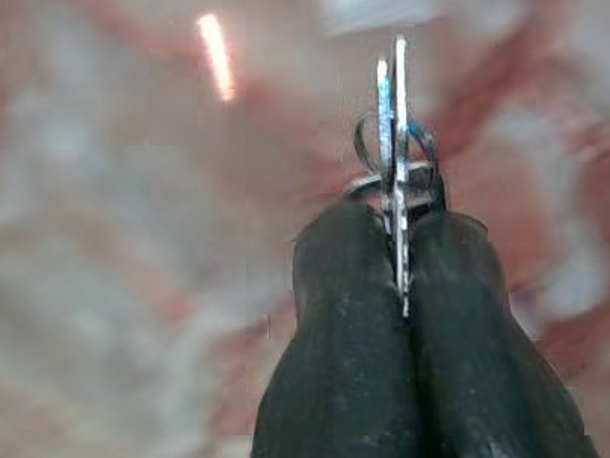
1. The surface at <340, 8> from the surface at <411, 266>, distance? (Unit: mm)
117 mm
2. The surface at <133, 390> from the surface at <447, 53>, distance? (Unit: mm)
245 mm
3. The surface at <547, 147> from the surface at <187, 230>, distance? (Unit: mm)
143 mm
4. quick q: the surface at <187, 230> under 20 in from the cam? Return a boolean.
true
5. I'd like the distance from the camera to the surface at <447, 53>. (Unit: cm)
16.7 cm
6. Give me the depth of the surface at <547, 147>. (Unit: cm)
16.7 cm
